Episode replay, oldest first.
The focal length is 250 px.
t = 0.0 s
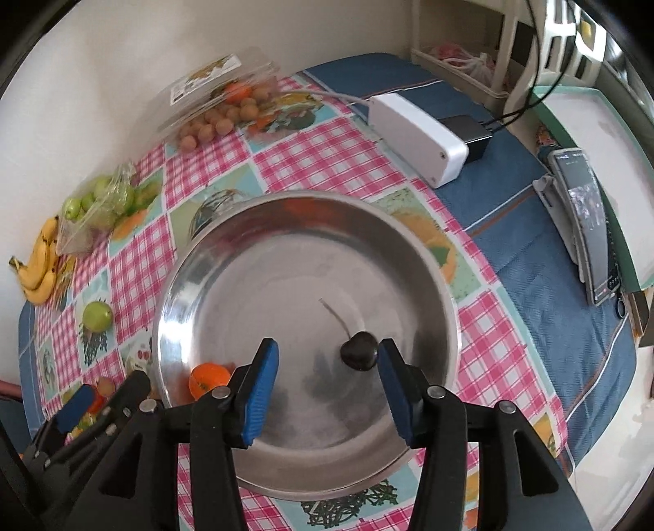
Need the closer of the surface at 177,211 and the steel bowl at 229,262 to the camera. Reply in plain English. Should be the steel bowl at 229,262.
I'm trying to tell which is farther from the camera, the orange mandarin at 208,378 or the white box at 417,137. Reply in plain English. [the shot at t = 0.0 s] The white box, by depth.
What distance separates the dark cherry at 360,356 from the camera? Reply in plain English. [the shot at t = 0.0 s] Looks like 16 cm.
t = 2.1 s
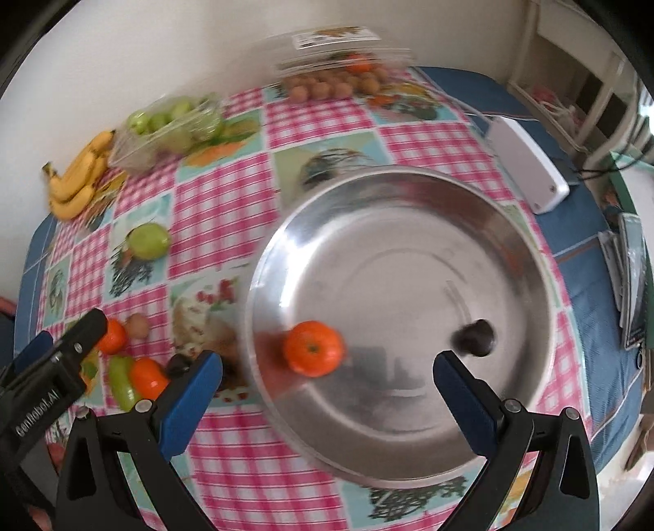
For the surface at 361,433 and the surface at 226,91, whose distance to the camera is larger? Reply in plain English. The surface at 226,91 is more distant.
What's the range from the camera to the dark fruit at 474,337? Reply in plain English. The camera is 15 cm from the dark fruit at 474,337.
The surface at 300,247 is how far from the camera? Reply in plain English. About 19 cm.
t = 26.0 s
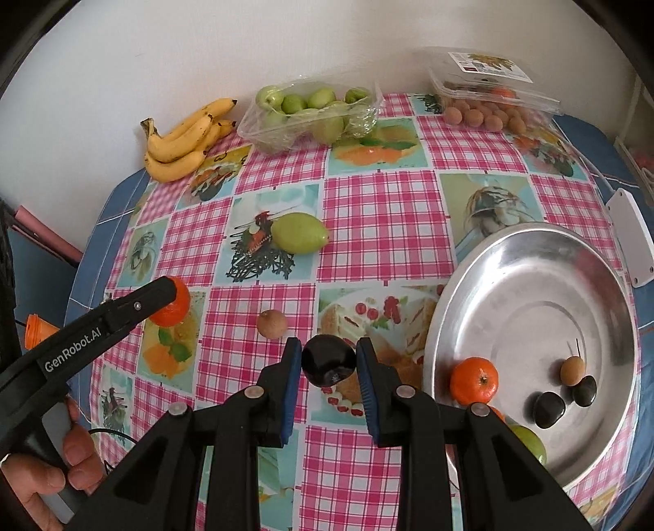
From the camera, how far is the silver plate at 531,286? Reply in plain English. Its depth is about 17 cm.
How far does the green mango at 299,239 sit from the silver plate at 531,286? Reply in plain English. 22 cm or so.
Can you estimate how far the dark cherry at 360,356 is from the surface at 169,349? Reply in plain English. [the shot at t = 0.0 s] 16 cm or so.
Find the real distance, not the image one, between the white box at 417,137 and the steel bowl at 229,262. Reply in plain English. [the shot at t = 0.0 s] ~21 cm
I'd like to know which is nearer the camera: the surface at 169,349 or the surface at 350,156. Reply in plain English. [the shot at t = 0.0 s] The surface at 169,349, I think.
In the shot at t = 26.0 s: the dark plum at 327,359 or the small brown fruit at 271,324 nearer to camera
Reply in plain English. The dark plum is nearer the lens.
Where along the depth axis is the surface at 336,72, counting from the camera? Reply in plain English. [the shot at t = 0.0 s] Looks like 32 cm.
